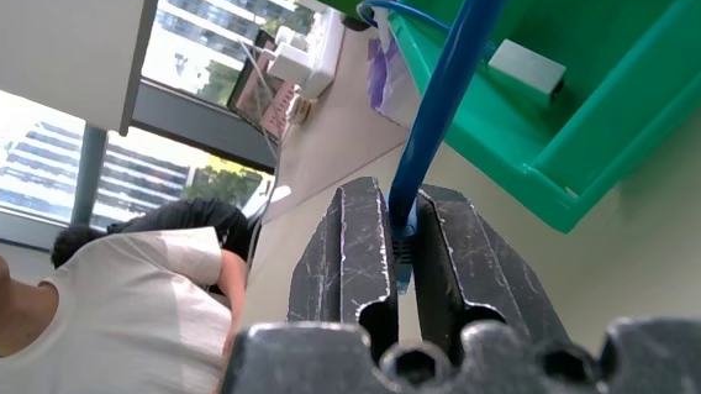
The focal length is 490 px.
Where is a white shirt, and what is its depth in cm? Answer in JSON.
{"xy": [120, 377], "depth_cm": 79.9}
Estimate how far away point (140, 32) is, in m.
0.895
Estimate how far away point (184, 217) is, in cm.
112.7
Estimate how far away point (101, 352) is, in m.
0.812
